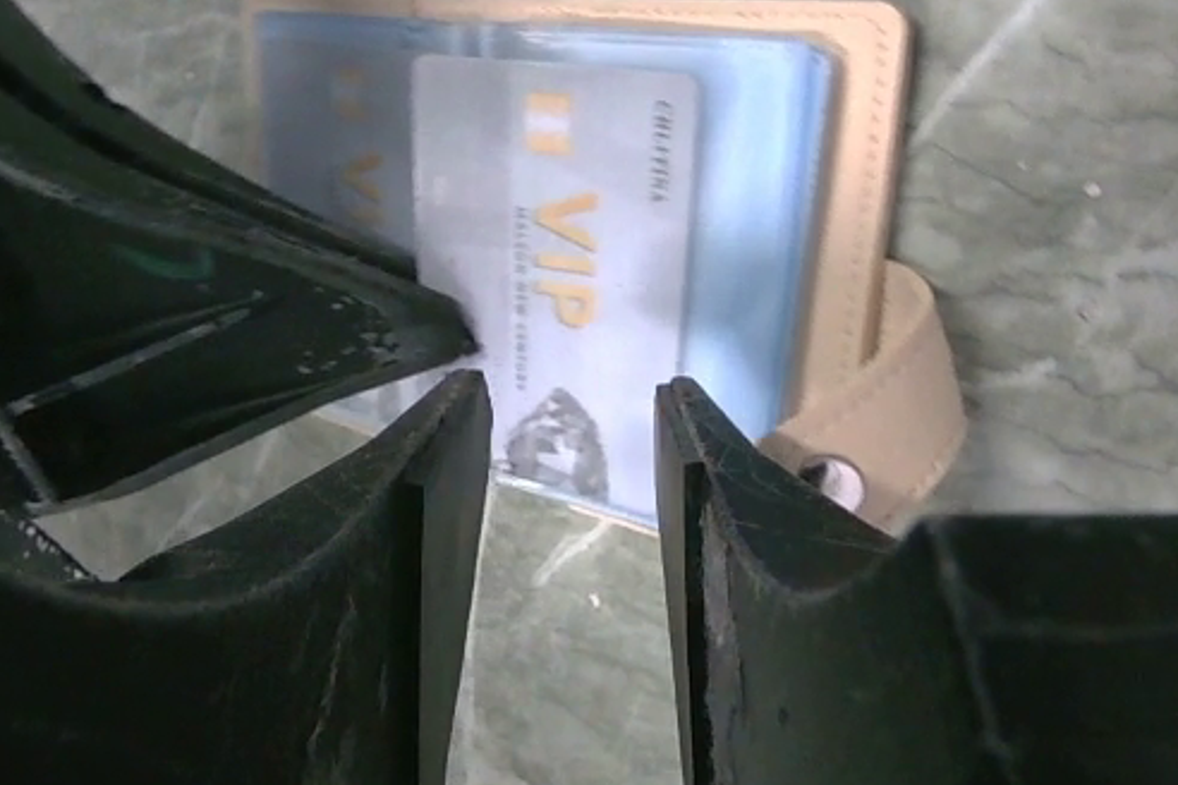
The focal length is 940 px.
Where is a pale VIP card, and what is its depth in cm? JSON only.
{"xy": [554, 171], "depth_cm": 17.3}
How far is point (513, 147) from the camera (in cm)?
17.4
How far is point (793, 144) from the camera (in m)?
0.155
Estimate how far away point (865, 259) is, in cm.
15.6
